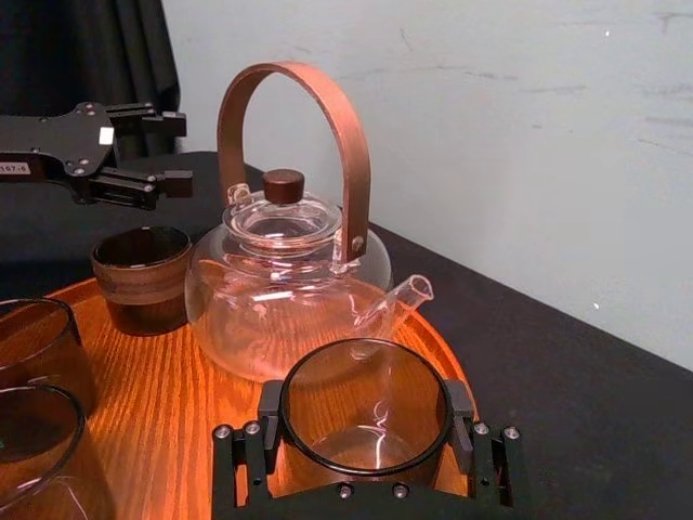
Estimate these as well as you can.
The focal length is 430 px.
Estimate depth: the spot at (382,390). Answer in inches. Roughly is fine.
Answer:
approximately 8 inches
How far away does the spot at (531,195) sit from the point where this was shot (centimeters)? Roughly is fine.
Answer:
approximately 37 centimeters
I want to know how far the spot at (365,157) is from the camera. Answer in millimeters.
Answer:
approximately 228 millimeters
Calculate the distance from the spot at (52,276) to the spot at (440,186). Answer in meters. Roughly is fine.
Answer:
approximately 0.39 meters
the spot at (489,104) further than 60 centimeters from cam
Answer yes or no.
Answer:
no
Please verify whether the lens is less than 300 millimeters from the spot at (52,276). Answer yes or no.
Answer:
no
